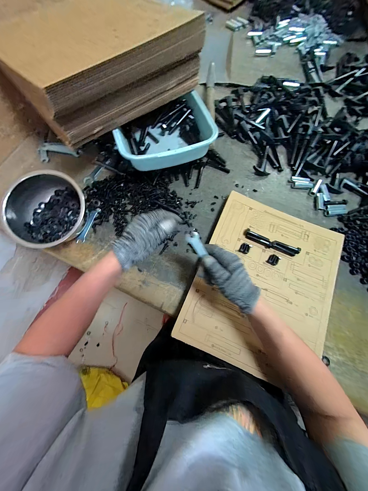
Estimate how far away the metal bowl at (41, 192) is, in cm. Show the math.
Opposite edges: (1, 209), (85, 209)
Real span across the view: about 19.9 cm
Span in pixels = 85 - 1 = 84 px
Focal length: about 170 px
Depth = focal length * real span / span in pixels = 170 * 19.9 / 84 = 40.3 cm
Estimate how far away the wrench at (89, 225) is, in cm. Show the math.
Opposite edges: (96, 208), (79, 242)
Real span across the view: about 9.8 cm
Span in pixels = sqrt((96 - 79)^2 + (242 - 208)^2) = 38 px
Depth = focal length * real span / span in pixels = 170 * 9.8 / 38 = 43.8 cm
